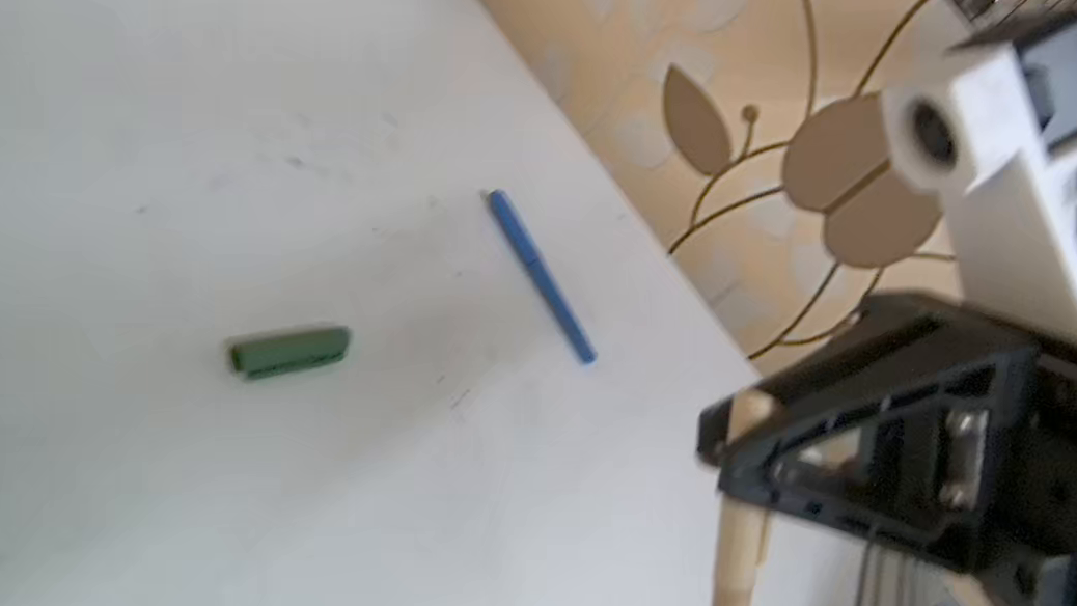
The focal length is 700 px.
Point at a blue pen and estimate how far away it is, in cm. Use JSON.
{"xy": [542, 276], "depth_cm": 49.9}
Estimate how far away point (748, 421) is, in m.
0.195
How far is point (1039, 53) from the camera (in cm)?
17.2
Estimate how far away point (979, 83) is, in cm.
17.4
